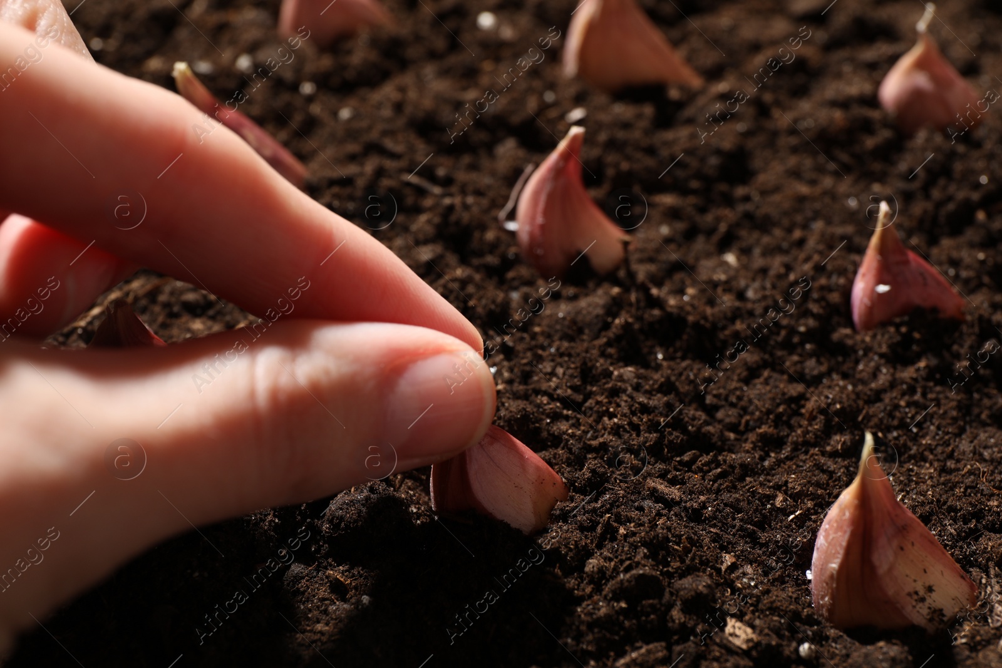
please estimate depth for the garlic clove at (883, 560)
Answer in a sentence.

The z-distance from the camera to the garlic clove at (883, 560) is 12.1 centimeters.

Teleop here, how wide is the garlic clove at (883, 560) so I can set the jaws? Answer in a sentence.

The garlic clove at (883, 560) is approximately 1.9 centimeters in width.

